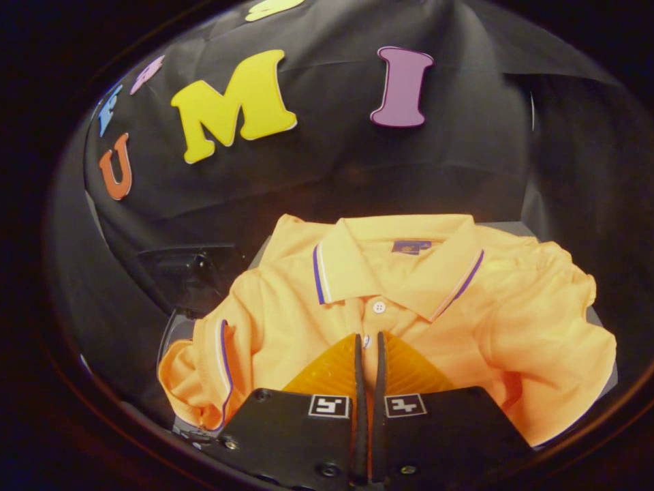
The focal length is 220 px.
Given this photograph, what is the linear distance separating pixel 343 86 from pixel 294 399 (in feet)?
2.018

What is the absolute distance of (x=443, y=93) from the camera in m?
0.361

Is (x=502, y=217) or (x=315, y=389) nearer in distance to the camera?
(x=315, y=389)

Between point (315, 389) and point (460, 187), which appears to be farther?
point (460, 187)

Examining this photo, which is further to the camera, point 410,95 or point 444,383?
point 410,95

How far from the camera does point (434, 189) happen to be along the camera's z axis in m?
0.556

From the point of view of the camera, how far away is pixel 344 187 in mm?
596

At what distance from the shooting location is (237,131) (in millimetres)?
490

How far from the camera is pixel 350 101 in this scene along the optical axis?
42.8 centimetres

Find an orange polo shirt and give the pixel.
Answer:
(489, 321)

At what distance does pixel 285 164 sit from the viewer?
0.554m

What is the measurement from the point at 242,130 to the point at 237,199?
246 millimetres

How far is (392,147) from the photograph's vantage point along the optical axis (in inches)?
19.59

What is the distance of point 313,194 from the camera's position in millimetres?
614

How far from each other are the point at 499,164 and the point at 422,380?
2.248ft

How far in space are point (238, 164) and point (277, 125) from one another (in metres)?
0.173

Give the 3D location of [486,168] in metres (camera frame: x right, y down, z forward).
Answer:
(0.447, -0.265, 0.473)

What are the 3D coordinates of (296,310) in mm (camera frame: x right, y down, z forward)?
(-25, 56, 160)
